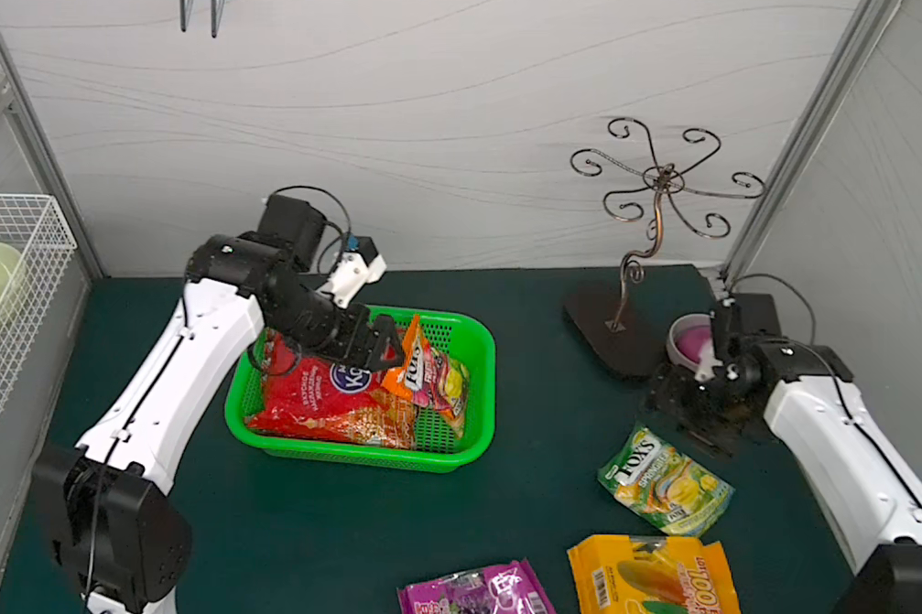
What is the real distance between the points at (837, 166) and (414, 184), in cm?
64.5
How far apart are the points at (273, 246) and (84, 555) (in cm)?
31.7
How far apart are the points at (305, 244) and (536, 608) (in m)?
0.51
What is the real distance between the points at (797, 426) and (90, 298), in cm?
112.7
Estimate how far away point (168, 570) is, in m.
0.52
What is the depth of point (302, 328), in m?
0.70
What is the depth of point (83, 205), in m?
1.15
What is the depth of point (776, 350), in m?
0.61
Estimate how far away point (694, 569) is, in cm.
82.9
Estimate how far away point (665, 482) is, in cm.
93.9
